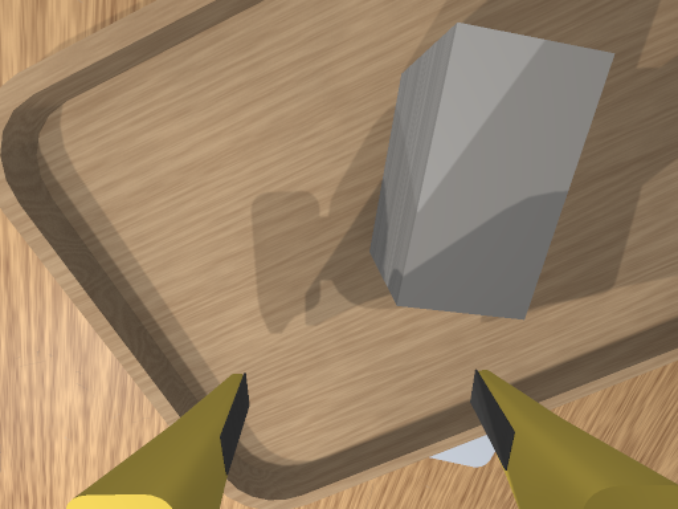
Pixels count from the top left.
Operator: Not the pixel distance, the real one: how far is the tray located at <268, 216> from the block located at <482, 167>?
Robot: The distance of the tray located at <268, 216> from the block located at <482, 167> is about 9.4 cm.
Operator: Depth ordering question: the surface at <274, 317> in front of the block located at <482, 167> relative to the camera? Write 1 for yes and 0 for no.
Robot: 0
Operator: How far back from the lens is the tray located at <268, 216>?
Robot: The z-distance from the camera to the tray located at <268, 216> is 15.2 cm.
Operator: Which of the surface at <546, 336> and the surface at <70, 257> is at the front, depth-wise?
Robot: Comparing the surface at <546, 336> and the surface at <70, 257>, the smaller distance from the camera belongs to the surface at <70, 257>.
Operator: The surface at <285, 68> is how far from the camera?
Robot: The picture puts the surface at <285, 68> at a depth of 13.5 cm.
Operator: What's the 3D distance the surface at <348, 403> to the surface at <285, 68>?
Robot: The estimated distance from the surface at <285, 68> to the surface at <348, 403> is 16.8 cm.
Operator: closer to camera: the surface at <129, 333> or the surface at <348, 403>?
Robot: When the surface at <129, 333> and the surface at <348, 403> are compared by distance to the camera, the closer is the surface at <129, 333>.
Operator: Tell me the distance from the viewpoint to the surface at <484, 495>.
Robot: The surface at <484, 495> is at a depth of 21.8 cm.
